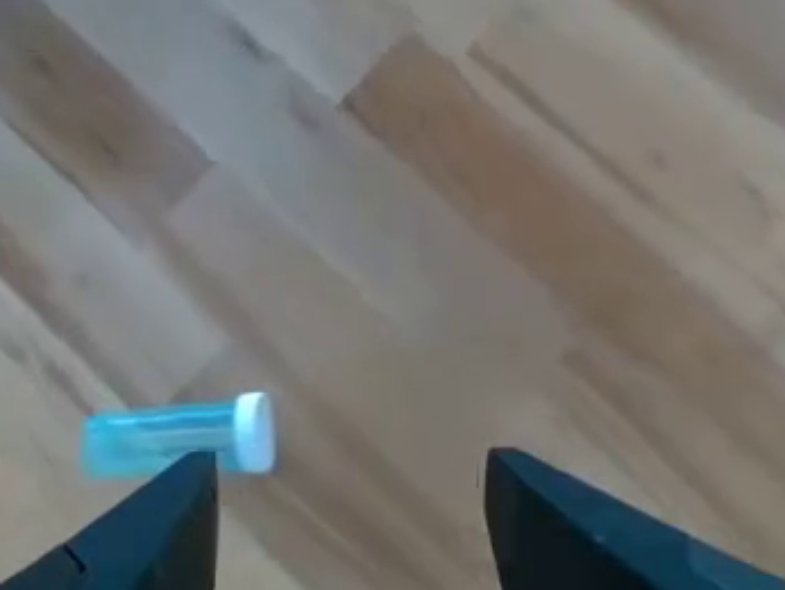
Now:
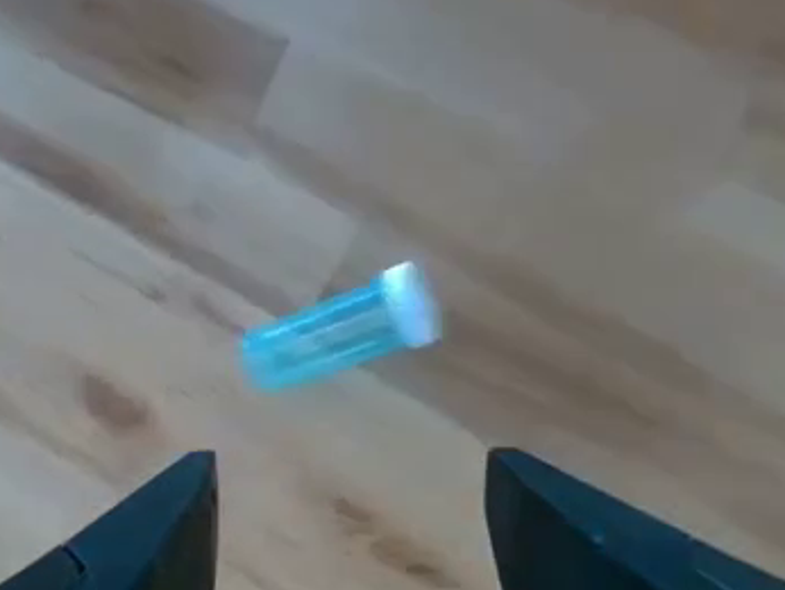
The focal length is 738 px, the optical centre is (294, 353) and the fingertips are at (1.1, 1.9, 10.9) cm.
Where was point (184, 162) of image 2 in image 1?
[81, 232]
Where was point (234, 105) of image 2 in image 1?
[147, 199]
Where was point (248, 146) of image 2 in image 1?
[147, 238]
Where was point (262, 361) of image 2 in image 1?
[100, 445]
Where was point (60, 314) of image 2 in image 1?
out of view
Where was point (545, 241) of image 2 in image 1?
[385, 410]
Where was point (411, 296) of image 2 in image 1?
[257, 424]
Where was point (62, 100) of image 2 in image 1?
out of view
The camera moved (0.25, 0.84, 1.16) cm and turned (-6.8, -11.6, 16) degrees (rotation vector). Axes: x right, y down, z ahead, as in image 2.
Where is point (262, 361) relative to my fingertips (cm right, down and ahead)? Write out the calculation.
Match in image 1: (100, 445)
Lens distortion: small
Corrected for the turn = (100, 445) rotated by (6.8, 11.6, -16) degrees = (273, 384)
Disparity in y = 384 - 361 = 23 px
Pixels from centre = 384 - 353 = 31 px
Depth = (focal length * move down - pixels from centre * move ahead) / disparity = (738 * 0.84 - 31 * 1.16) / 23 = (619.92 - 35.96) / 23 = 583.96 / 23 = 25.4 cm
Right of the camera = (x - centre x) * depth / focal length = (262 - 294) * 25.4 / 738 = -1.1 cm
Down from the camera = (y - centre y) * depth / focal length = (361 - 353) * 25.4 / 738 = 0.3 cm
From the fingertips = (right, down, depth) - fingertips = (-1.1, 0.3, 25.4) - (1.1, 1.9, 10.9) = (-2.2, -1.6, 14.5) cm
Between the fingers? no
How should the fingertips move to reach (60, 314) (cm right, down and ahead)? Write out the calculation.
Match in image 1: out of view, so can't triangulate
Depth: about 29.4 cm
Right of the camera = (x - centre x) * depth / focal length = (60 - 294) * 29.4 / 738 = -9.3 cm
Down from the camera = (y - centre y) * depth / focal length = (314 - 353) * 29.4 / 738 = -1.6 cm
From the fingertips = (right, down, depth) - fingertips = (-9.3, -1.6, 29.4) - (1.1, 1.9, 10.9) = (-10.4, -3.5, 18.5) cm
Between the fingers? no
